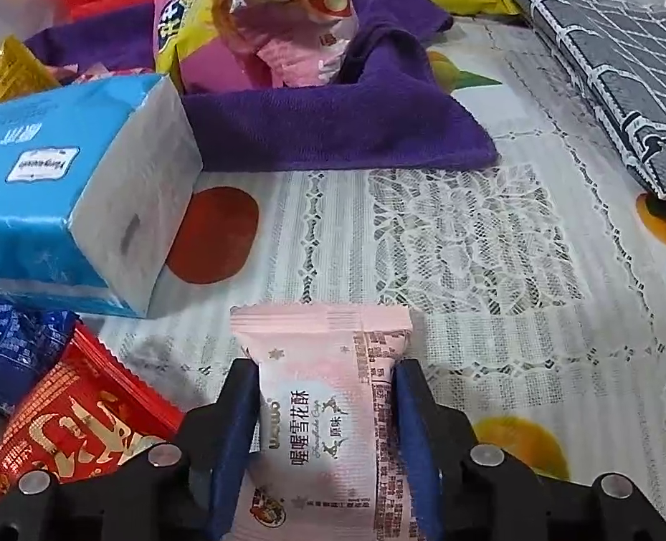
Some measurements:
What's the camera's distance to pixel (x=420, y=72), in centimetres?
I'd say 20.0cm.
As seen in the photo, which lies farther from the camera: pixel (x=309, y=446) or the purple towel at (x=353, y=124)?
That's the purple towel at (x=353, y=124).
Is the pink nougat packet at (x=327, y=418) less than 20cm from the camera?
yes
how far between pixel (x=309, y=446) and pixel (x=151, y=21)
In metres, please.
roughly 0.373m
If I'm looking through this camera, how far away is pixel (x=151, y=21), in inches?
About 12.6in.
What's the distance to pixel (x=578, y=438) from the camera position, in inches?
Roughly 4.3in.
